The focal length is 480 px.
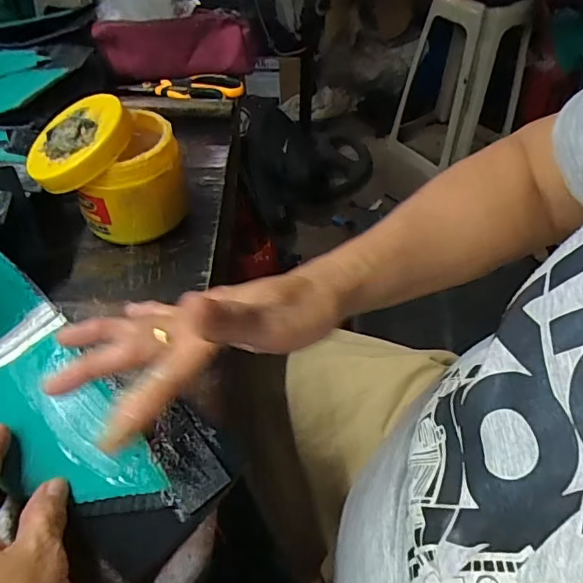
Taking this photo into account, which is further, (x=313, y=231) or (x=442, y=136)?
(x=442, y=136)

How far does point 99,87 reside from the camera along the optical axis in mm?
619

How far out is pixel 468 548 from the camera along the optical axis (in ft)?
0.631

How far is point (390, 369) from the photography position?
0.458 m

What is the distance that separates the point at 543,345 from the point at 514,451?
0.044m

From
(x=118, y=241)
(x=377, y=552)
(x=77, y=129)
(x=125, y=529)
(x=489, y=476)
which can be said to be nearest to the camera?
(x=489, y=476)

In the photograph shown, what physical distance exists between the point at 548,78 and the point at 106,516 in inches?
74.61

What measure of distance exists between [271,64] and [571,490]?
198.8cm

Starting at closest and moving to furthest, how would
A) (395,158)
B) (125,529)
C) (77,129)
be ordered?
(125,529) → (77,129) → (395,158)

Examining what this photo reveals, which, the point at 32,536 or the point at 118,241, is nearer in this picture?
the point at 32,536

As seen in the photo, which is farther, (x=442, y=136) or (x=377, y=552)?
(x=442, y=136)

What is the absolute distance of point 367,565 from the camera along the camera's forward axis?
301mm

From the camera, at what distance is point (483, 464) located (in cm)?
21.0

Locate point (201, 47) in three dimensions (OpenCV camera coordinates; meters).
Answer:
(-0.121, -0.328, 0.644)

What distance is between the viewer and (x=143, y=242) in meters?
0.435

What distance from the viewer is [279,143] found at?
159.2cm

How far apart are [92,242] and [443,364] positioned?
345 millimetres

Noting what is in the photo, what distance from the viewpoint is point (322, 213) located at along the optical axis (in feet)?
5.076

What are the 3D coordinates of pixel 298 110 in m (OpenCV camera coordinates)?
(0.029, -0.729, 1.937)

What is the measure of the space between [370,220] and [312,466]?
4.038 ft

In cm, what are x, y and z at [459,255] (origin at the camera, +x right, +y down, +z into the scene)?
(11.3, -2.4, 32.5)

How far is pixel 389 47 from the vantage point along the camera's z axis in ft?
6.041

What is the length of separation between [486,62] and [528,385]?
144.7 centimetres
